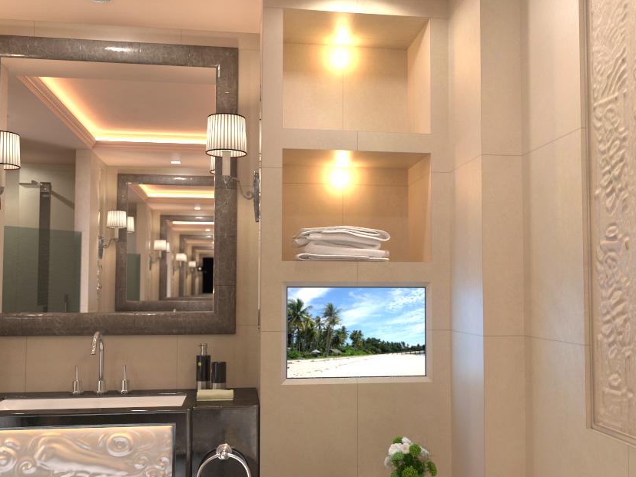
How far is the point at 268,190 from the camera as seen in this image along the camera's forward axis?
2.68 meters

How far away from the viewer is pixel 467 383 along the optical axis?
251cm

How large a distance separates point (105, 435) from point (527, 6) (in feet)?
7.11

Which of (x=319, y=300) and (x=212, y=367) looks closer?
(x=319, y=300)

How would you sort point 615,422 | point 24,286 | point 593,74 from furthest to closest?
point 24,286, point 593,74, point 615,422

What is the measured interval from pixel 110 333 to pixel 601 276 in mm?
2063

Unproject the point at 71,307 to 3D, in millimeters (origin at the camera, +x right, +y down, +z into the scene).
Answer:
(-1076, 303, 3014)

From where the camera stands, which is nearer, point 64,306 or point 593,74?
point 593,74

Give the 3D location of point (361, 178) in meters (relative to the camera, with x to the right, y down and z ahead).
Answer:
(0.20, -0.27, 3.11)

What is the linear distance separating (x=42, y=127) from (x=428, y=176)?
170 cm

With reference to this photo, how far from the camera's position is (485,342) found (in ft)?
7.71

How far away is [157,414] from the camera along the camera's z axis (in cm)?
251

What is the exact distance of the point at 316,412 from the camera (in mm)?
2634

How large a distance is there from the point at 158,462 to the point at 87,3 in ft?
6.22

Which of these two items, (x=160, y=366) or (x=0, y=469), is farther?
(x=160, y=366)

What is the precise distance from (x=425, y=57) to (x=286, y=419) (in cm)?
159

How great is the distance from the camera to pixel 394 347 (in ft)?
8.89

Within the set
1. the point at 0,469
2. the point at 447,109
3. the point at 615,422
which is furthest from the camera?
the point at 447,109

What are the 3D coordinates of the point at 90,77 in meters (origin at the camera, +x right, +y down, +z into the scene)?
(-1.02, -0.72, 3.10)

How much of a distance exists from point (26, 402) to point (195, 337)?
0.73 m

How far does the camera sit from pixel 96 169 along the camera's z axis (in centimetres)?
307

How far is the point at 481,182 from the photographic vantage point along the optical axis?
7.85ft

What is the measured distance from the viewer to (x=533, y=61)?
7.67 ft
